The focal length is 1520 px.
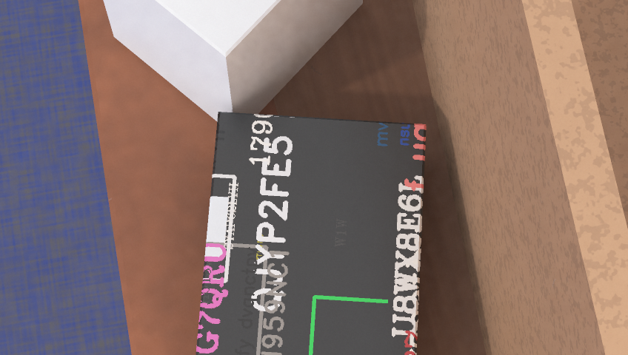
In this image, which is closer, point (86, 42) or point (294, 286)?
point (294, 286)

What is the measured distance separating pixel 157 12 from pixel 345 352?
0.403ft

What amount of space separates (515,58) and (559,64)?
26mm

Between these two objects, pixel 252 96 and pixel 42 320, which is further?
pixel 42 320

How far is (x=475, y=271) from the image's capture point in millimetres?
503

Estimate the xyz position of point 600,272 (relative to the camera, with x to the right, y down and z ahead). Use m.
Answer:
(0.065, 0.021, 0.343)

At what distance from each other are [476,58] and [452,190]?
0.095 metres

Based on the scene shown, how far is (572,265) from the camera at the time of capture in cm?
35.6

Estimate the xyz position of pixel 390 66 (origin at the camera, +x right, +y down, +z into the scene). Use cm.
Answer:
(2.7, -4.0, 54.4)

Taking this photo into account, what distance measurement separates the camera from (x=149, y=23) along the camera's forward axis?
1.640ft

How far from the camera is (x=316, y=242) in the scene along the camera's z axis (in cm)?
49.0

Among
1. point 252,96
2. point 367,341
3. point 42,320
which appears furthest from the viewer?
point 42,320

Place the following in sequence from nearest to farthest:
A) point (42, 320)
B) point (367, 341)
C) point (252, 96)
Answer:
point (367, 341) < point (252, 96) < point (42, 320)

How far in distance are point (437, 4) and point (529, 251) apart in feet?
0.391

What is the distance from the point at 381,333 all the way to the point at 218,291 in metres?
0.053

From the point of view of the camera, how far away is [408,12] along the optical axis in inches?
21.68

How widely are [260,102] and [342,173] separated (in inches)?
1.93

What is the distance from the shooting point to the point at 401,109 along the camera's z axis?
0.538 meters

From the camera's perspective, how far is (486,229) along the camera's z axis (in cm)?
46.9

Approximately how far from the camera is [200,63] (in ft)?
1.619

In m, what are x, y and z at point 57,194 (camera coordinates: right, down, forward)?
(-0.214, 0.015, 1.271)

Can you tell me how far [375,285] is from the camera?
48.5 cm
